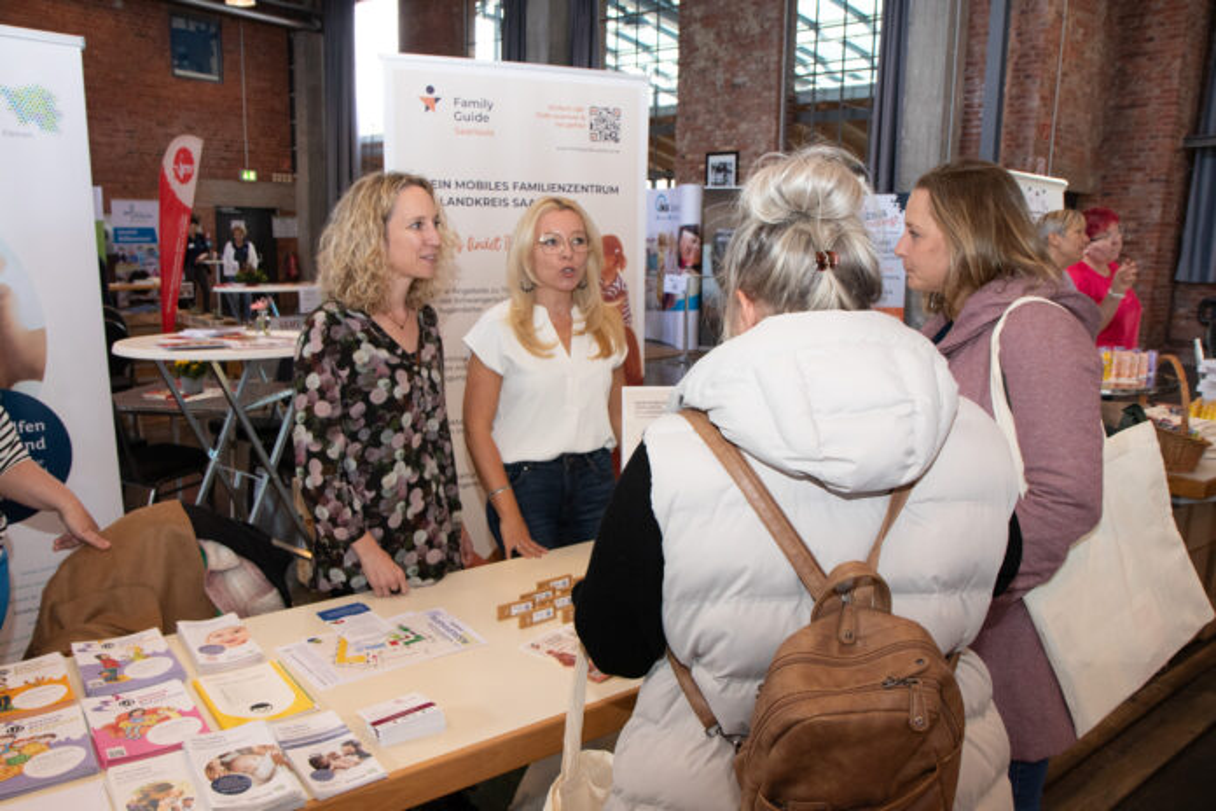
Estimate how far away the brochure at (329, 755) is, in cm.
113.7
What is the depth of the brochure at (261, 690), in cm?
128.1
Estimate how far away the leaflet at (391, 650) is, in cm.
146.0
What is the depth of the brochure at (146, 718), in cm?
119.1
